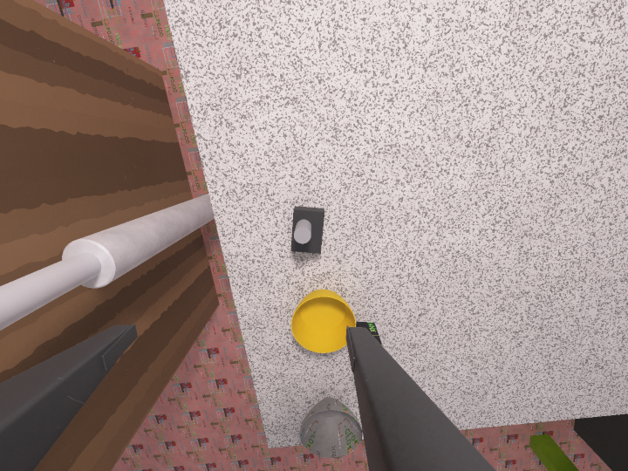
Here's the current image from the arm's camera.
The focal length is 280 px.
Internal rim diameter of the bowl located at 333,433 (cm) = 11.4
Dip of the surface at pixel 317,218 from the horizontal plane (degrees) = 0
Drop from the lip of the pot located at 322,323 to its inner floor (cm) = 4.7
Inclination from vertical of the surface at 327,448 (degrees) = 23
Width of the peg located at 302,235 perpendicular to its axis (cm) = 2.4
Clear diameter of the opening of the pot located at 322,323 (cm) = 10.6
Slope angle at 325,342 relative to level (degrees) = 76
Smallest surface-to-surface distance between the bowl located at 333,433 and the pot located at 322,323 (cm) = 11.1
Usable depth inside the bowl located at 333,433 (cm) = 5.7
